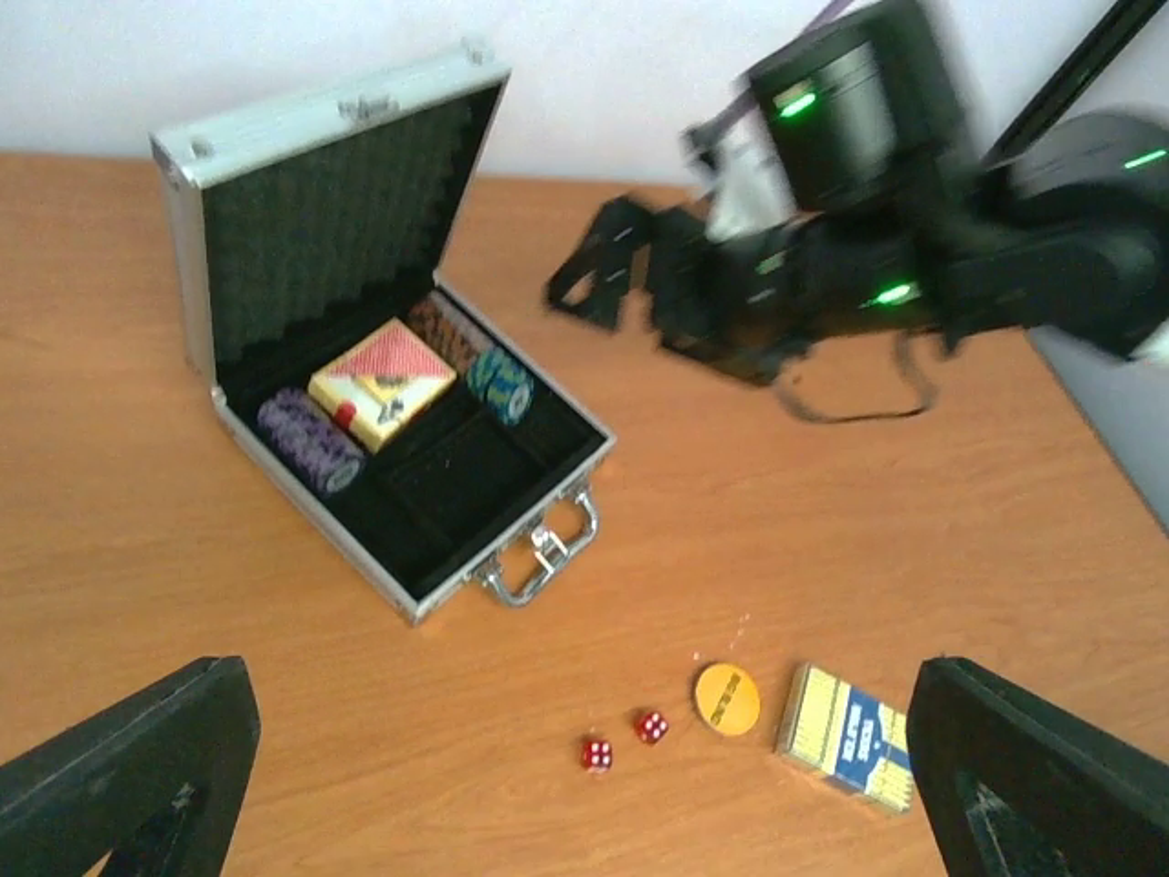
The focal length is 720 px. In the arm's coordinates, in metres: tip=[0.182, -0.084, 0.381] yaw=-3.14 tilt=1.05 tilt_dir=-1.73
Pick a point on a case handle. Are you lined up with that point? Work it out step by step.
Case handle: at (554, 552)
Where the gripper would land if lowered vertically: (399, 867)
Error right in the picture ≈ 0.081 m
Error up in the picture ≈ 0.199 m
Picture right, in the arm's axes = (cos(yaw), sin(yaw)) = (cos(-3.14), sin(-3.14)) = (-1.000, -0.002)
Picture up, in the arm's axes = (-sin(yaw), cos(yaw)) = (0.002, -1.000)
Move = error right × picture right + error up × picture up = 0.081 × (-1.000, -0.002) + 0.199 × (0.002, -1.000) = (-0.081, -0.199) m
New position = tip + move = (0.182, -0.084) + (-0.081, -0.199) = (0.101, -0.283) m
Length of the move = √((-0.081)² + (-0.199)²) = 0.215 m
Lined up (within 0.02 m)? 0.215 ≥ 0.02, so no
